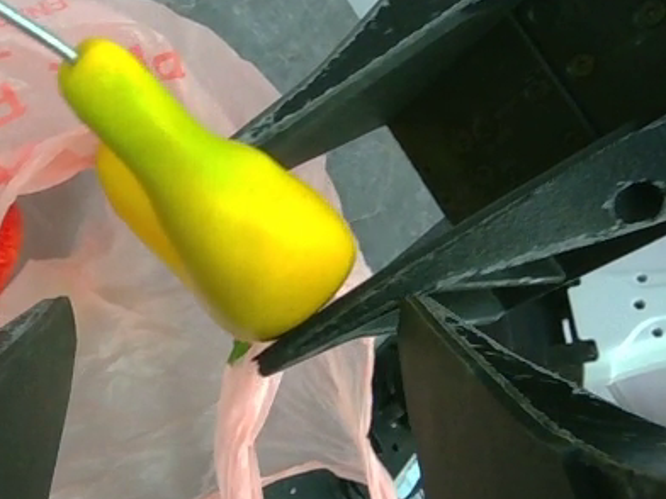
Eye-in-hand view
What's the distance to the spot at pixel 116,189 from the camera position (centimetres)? 12.5 centimetres.
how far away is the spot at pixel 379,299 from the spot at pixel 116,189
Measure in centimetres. 5.7 centimetres.
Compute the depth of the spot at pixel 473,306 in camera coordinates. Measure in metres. 0.191 metres.
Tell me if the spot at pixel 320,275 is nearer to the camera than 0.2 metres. Yes.
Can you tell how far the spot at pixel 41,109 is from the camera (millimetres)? 234 millimetres.
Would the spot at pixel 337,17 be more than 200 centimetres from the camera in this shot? No.
